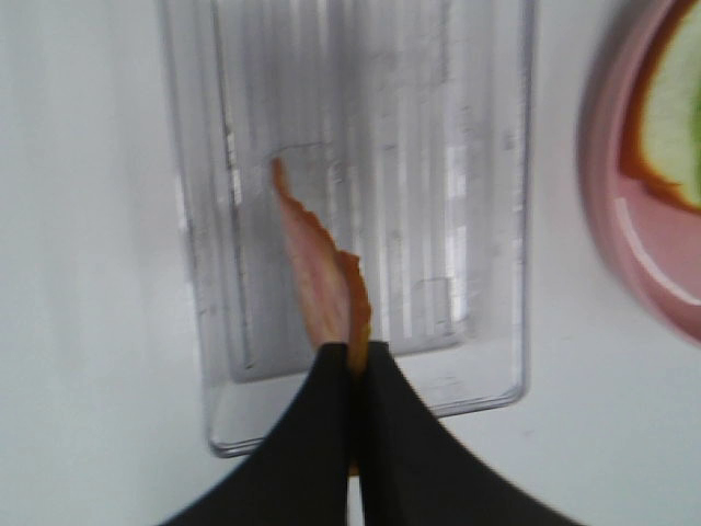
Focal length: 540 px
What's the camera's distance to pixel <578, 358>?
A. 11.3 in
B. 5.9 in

A. 11.3 in

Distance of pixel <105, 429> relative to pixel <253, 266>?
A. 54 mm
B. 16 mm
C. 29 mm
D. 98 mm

D. 98 mm

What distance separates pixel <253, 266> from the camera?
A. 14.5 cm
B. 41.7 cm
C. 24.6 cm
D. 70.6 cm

C. 24.6 cm

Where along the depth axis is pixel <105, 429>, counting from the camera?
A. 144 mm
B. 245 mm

B. 245 mm

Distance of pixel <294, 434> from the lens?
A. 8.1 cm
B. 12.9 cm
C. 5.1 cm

A. 8.1 cm

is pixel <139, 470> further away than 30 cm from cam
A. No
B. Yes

A. No

